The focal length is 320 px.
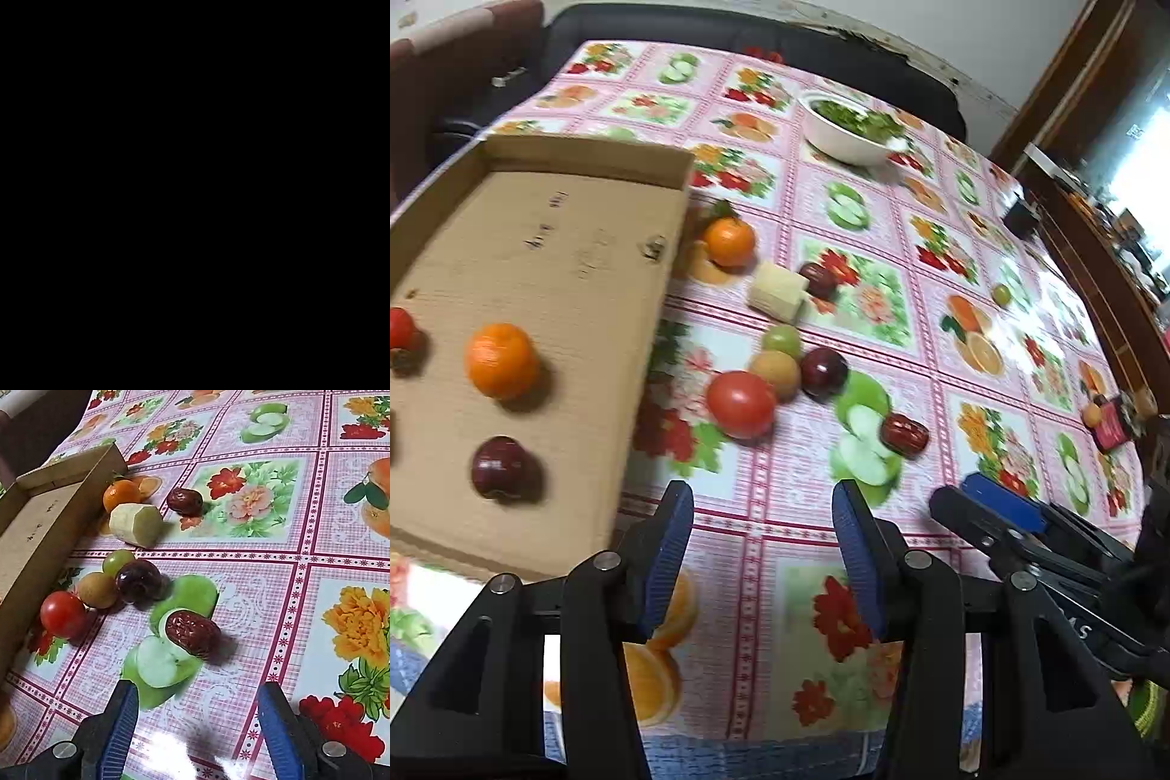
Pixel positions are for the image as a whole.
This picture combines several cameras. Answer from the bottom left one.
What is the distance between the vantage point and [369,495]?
182mm

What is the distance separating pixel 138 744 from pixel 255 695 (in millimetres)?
62

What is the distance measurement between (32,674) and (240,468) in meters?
0.228

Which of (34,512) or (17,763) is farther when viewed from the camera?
(34,512)

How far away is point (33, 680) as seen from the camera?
19.7cm

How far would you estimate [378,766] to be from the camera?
67 mm

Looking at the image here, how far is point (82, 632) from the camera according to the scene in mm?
208

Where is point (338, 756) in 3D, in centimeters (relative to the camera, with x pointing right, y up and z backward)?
(3.8, -4.4, -7.0)

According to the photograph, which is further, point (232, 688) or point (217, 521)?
point (217, 521)

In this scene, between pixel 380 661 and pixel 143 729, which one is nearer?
pixel 380 661

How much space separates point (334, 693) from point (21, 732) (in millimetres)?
186

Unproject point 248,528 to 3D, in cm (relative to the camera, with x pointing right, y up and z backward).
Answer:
(3.5, 3.7, -20.7)

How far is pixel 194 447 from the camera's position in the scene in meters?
0.314

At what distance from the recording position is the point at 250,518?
0.213 meters

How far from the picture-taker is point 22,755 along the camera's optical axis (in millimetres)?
157

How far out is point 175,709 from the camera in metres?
0.147

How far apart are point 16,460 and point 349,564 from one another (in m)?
1.496
